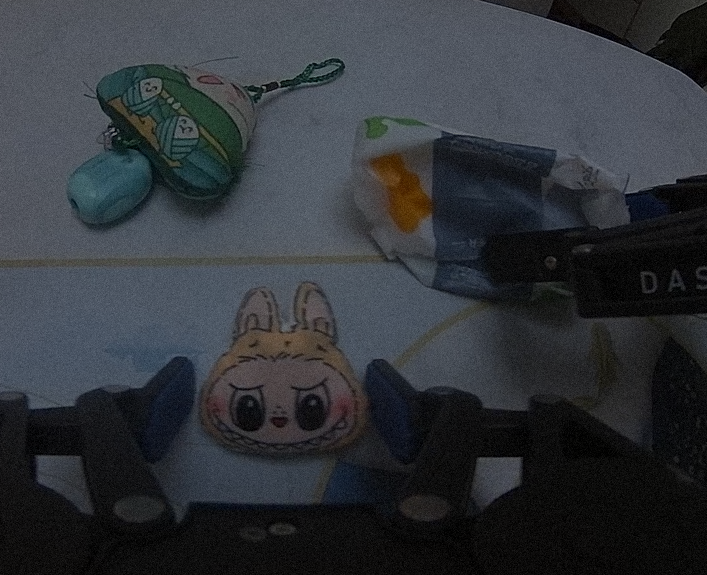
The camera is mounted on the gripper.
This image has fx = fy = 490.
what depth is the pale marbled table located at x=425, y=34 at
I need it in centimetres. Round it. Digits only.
33
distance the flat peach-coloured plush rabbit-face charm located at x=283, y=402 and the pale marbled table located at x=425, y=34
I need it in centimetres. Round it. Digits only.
30
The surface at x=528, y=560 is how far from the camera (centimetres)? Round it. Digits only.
5
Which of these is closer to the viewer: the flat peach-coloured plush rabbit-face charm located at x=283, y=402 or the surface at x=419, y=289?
flat peach-coloured plush rabbit-face charm located at x=283, y=402
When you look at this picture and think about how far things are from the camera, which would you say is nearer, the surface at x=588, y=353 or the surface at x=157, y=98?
surface at x=157, y=98
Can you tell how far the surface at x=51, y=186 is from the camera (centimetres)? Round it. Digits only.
19
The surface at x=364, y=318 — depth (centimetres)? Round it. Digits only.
19
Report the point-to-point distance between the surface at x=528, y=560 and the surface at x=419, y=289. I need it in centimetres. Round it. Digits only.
15
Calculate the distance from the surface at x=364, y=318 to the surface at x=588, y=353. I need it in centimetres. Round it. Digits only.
11
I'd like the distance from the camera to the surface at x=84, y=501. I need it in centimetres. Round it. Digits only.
13
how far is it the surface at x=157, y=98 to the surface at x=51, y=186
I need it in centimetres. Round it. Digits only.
7
